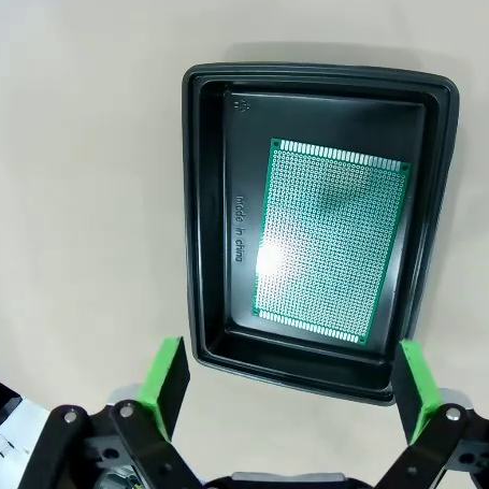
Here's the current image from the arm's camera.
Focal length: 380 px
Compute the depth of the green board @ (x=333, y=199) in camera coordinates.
It's about 0.220 m away.
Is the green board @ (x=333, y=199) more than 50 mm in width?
Yes
